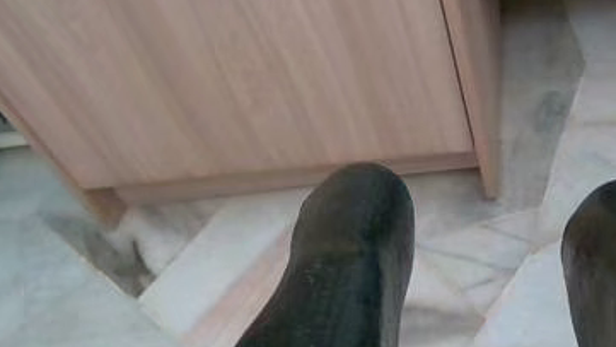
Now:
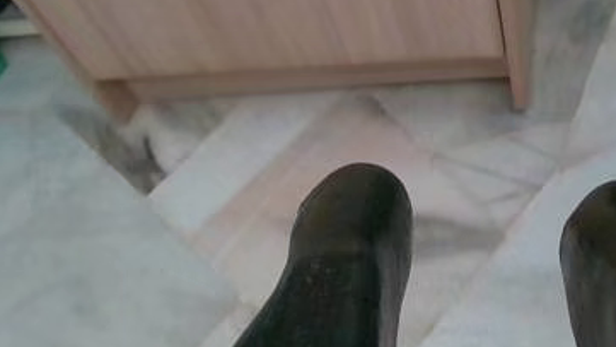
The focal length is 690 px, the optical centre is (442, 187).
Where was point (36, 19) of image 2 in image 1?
[28, 134]
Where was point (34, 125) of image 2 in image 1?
[23, 234]
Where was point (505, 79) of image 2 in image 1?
[476, 169]
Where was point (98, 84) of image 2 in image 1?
[86, 193]
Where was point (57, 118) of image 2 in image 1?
[45, 227]
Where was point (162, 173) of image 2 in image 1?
[151, 275]
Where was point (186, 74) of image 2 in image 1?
[174, 180]
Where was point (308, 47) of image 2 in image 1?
[289, 150]
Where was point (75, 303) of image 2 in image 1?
out of view
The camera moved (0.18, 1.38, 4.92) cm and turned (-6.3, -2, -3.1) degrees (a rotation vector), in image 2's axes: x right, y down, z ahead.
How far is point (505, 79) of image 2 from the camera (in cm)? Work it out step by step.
In image 1: (476, 169)
Lens distortion: small
Corrected for the turn = (476, 169) rotated by (6.3, 2, 3.1) degrees = (504, 95)
Shift in y = 95 - 79 = 16 px
Pixels from centre = 95 - 187 = -92 px
Depth = (focal length × move down - pixels from centre × move ahead) / shift = (690 × 1.38 - (-92) × 4.92) / 16 = (952.2 - (-452.64)) / 16 = 1404.84 / 16 = 87.8 cm
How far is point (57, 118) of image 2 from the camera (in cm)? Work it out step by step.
In image 1: (45, 227)
Lens distortion: small
Corrected for the turn = (45, 227) rotated by (6.3, 2, 3.1) degrees = (76, 131)
Shift in x = 76 - 57 = 19 px
Pixels from centre = 76 - 442 = -366 px
Depth = (focal length × move right - pixels from centre × move ahead) / shift = (690 × 0.18 - (-366) × 4.92) / 19 = (124.2 - (-1800.72)) / 19 = 1924.92 / 19 = 101.3 cm
